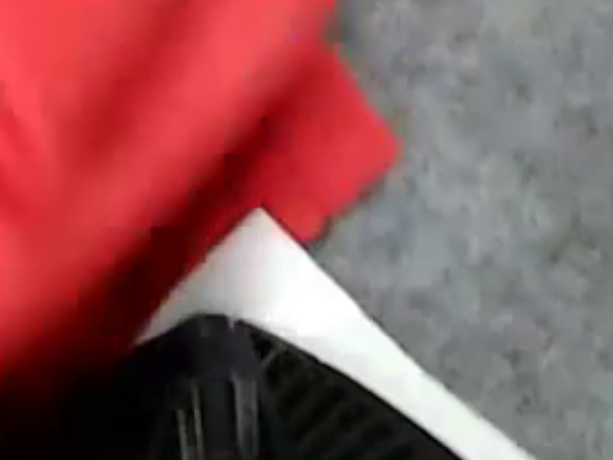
I'd like the distance from the camera to the spot at (190, 257).
13.2 centimeters.

Okay, the spot at (401, 451) versus the spot at (424, 12): which one's closer to the camera?
The spot at (401, 451).

The spot at (454, 69) — depth?
14.4 centimeters.

Distance, the spot at (401, 451) to the spot at (190, 257)?
4.0 centimeters.

Seen from the camera, which is farther off, the spot at (204, 449) or the spot at (556, 136)?
The spot at (556, 136).

Is the spot at (341, 438) more than 7.1 centimeters from where the picture was taken? Reply YES or NO.
YES.

